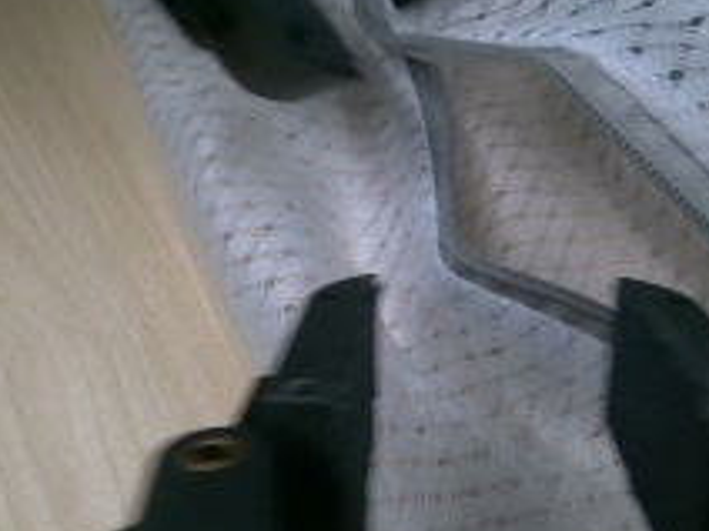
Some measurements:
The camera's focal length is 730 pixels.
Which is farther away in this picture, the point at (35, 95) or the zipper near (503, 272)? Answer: The point at (35, 95) is deeper.
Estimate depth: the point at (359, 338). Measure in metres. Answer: It's about 0.083 m away.
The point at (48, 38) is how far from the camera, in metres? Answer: 0.185 m.
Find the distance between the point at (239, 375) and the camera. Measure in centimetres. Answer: I'd estimate 13.8 cm.
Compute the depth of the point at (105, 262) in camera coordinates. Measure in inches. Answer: Maybe 6.0 in.
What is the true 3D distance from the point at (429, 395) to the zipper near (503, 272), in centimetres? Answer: Best guess: 2.5 cm.
